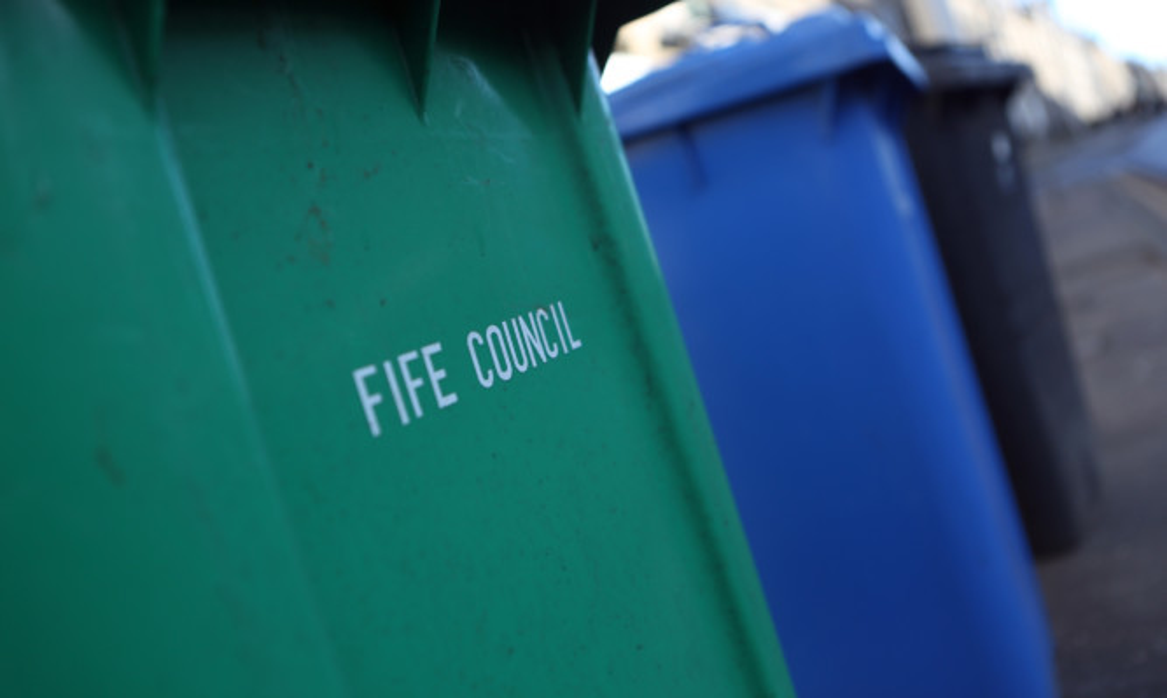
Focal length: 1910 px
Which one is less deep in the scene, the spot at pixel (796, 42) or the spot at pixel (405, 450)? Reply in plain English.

Out of the spot at pixel (796, 42) and the spot at pixel (405, 450), closest to the camera is the spot at pixel (405, 450).

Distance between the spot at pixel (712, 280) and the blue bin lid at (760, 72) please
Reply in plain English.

The blue bin lid at (760, 72) lies at a distance from the spot at pixel (712, 280) of about 0.35 m.

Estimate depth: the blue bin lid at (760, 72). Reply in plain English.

The distance from the camera to the blue bin lid at (760, 72) comes out to 3.08 m.

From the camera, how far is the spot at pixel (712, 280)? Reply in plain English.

The distance between the lens and the spot at pixel (712, 280) is 3.16 m.

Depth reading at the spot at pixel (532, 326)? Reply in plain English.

The image puts the spot at pixel (532, 326) at a depth of 2.06 m.

